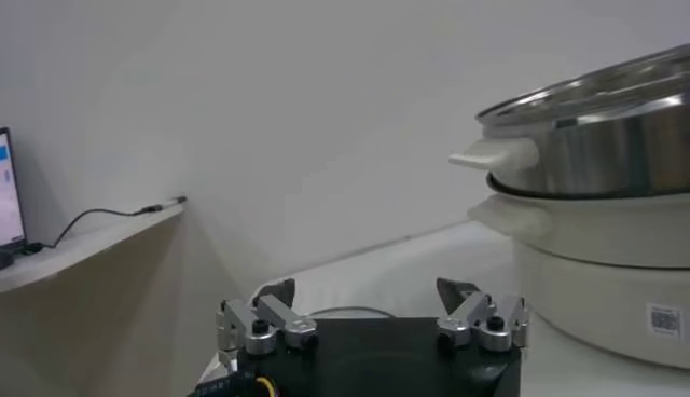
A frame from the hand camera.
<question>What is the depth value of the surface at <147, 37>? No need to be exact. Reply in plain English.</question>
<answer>The camera is 642 millimeters from the surface at <147, 37>.</answer>
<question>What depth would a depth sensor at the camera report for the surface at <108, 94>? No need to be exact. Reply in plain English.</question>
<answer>The depth is 670 millimeters.</answer>
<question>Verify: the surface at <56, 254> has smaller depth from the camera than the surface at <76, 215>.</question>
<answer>Yes</answer>
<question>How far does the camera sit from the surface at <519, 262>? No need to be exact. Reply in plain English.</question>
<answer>The depth is 369 millimeters.</answer>
